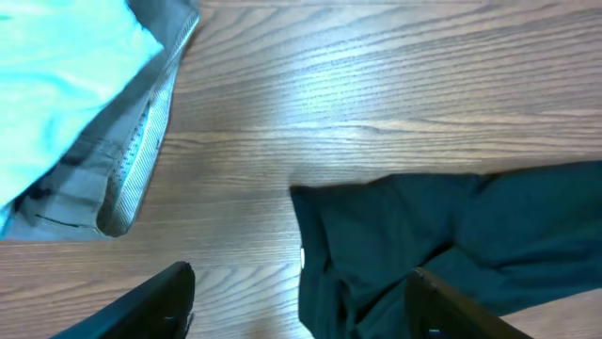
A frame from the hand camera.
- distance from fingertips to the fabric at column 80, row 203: 237mm
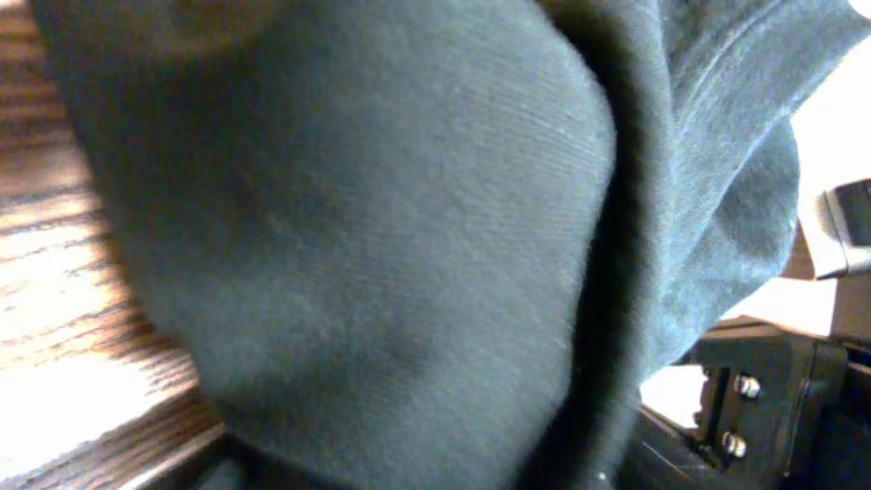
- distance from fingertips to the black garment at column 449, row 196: 54mm
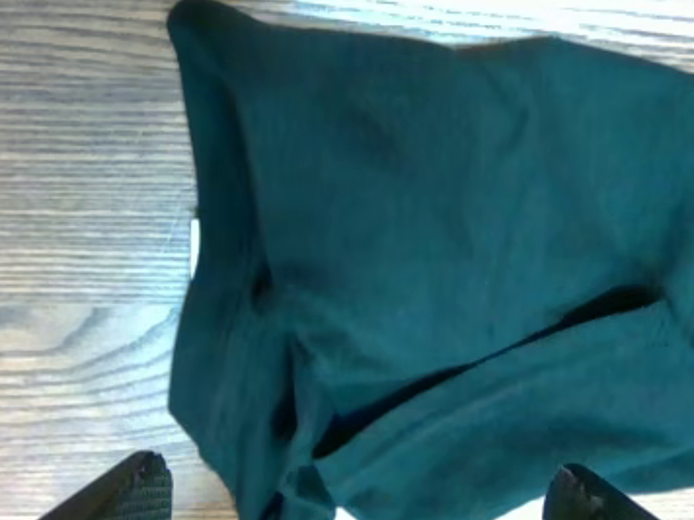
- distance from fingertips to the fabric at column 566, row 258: 178mm
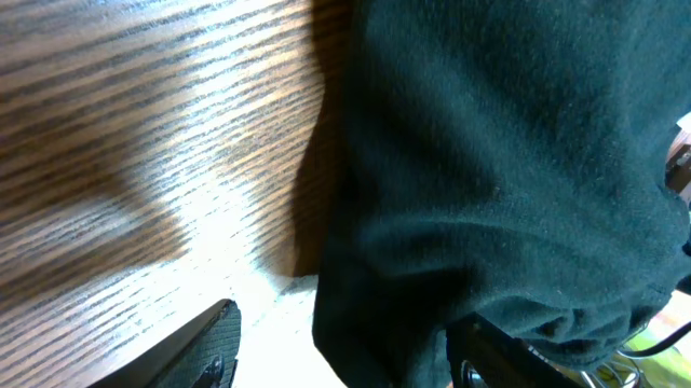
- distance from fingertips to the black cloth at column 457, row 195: 49mm
